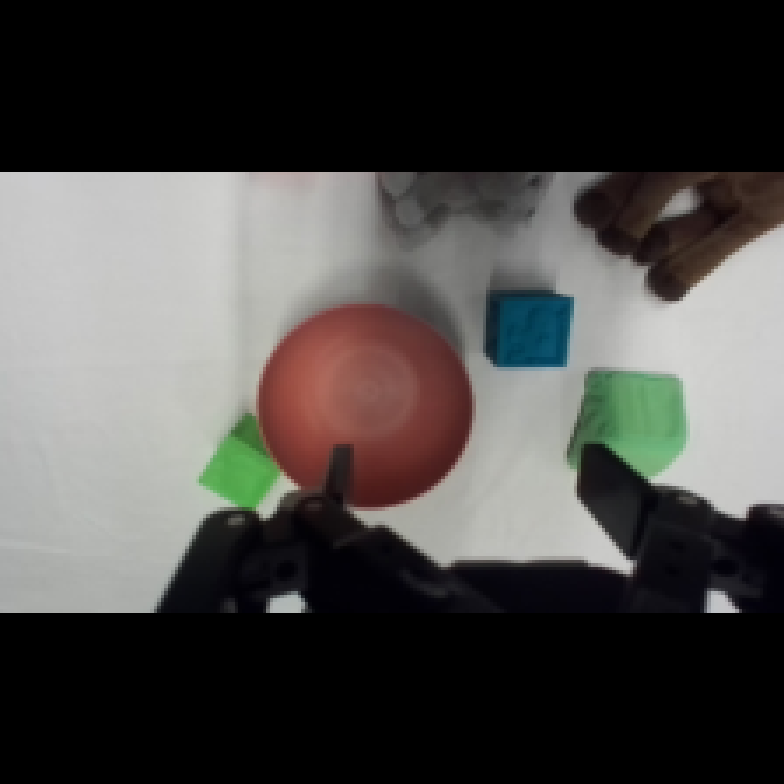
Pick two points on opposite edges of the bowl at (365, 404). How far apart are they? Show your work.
Physical span: about 17.9 cm
Opposite edges: (264, 368), (468, 441)
Apparent span = sqrt((468 - 264)^2 + (441 - 368)^2) = 217 px
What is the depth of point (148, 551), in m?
0.462
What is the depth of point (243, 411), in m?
0.411
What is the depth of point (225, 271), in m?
0.372
